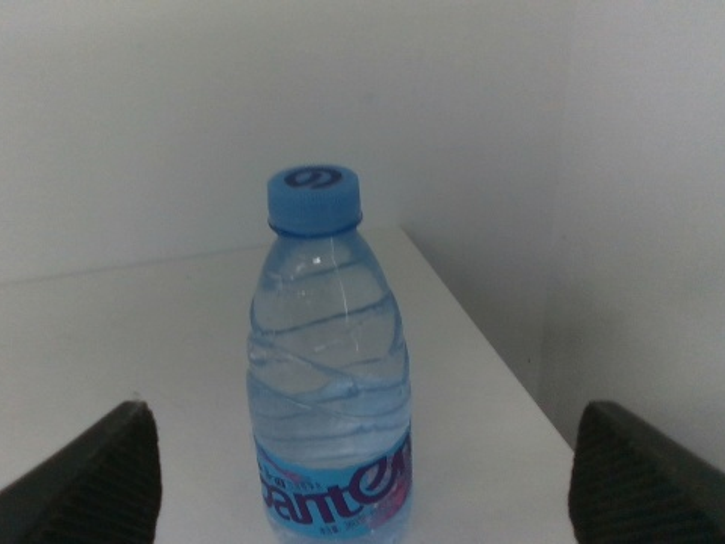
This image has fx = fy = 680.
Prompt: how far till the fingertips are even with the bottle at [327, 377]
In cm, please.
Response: That'd be 11.3 centimeters.

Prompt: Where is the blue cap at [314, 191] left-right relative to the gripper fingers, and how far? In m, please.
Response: Roughly 0.011 meters to the left.

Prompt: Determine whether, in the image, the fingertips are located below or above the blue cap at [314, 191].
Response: The fingertips appear below the blue cap at [314, 191] in the image.

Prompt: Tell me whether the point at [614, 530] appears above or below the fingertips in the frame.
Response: The point at [614, 530] appears below the fingertips in the frame.

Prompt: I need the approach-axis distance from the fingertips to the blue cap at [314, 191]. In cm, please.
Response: It's 11.2 centimeters.

